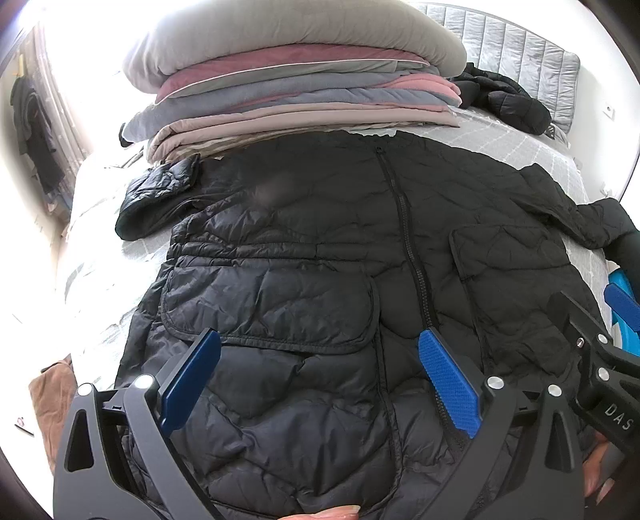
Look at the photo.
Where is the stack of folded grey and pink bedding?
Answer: It is on the bed, just beyond the collar end of the spread-out black jacket.
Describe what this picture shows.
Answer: A black quilted jacket is spread out on a bed in front of a pile of folded bedding, with black grippers that have blue pads reaching in from the bottom and right.
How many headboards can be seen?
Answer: One headboard.
Compute the depth of the large black quilted puffer jacket at (320, 248) in camera coordinates.
Answer: I'd say 265 millimetres.
Give me the depth of the spot at pixel (174, 262).
Answer: 254 millimetres or so.
Of the spot at pixel (185, 302) and the spot at pixel (497, 170), which has the smaller depth?
Answer: The spot at pixel (185, 302) is nearer the lens.
